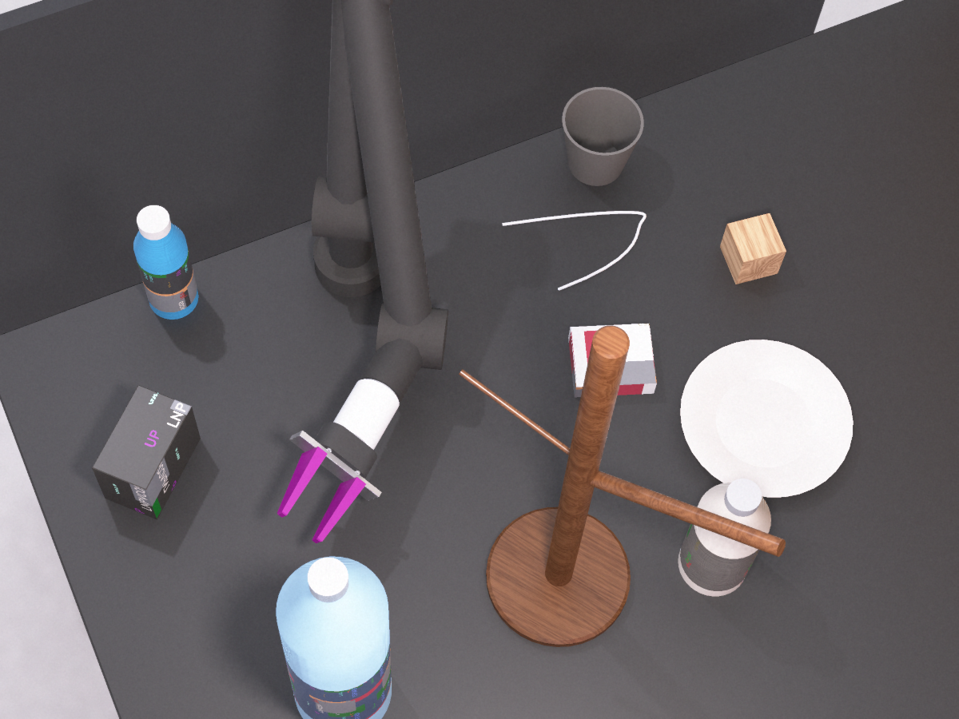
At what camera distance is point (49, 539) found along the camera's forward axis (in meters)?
2.57

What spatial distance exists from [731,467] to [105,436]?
0.60m

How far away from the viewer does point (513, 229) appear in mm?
1788

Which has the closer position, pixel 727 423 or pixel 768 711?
pixel 768 711

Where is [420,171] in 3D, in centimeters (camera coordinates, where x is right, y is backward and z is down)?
(-7.9, -233.1, -25.3)

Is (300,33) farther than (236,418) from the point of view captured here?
Yes

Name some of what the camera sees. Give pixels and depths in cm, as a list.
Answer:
- cup [600, 133]: 182.6 cm
- cube [753, 248]: 173.4 cm

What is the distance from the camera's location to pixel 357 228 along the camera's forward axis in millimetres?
1640

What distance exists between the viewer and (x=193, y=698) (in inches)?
61.43

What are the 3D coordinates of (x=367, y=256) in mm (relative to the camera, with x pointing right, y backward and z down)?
(-111, -1716, -102)

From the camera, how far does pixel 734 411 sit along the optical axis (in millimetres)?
1700

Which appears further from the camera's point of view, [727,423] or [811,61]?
[811,61]

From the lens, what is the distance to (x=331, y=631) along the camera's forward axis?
1320 millimetres

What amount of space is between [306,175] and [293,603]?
98.3 cm

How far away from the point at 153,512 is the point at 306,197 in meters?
0.74

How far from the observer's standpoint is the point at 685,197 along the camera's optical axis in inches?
71.33

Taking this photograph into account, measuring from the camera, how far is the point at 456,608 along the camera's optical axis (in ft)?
5.27

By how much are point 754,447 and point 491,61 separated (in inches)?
28.30
